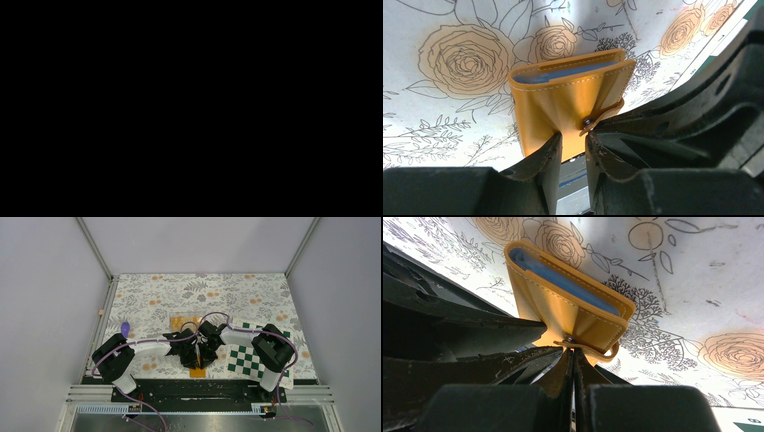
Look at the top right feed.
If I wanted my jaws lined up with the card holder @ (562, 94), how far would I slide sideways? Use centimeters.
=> 0.4 centimetres left
